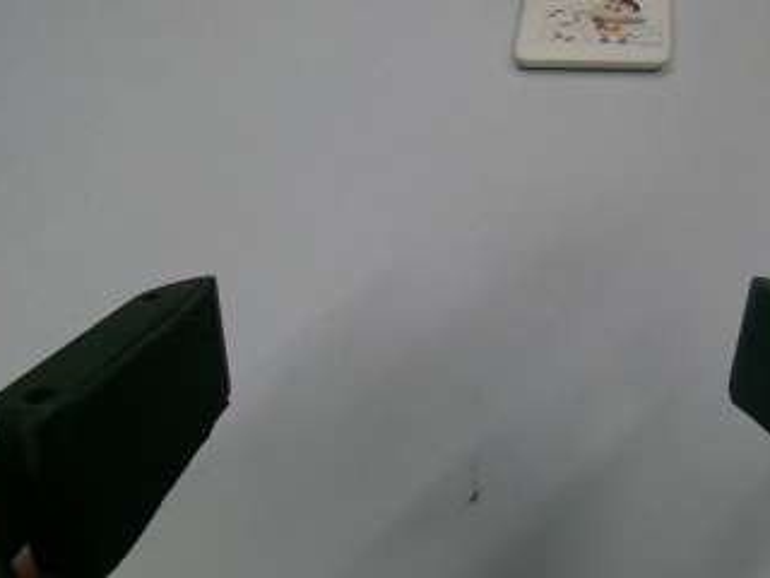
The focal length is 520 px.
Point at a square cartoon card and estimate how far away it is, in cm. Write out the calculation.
Pixel: (576, 32)
Endpoints: (518, 34), (670, 34)
Apparent span = 670 − 518 = 152 px
Actual span ≈ 5.7 cm
Distance = focal length × actual span ÷ apparent span = 520 × 5.7 ÷ 152 = 19.5 cm
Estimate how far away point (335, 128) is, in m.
0.206
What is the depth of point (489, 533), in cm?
13.1
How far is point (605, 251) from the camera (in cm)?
16.3
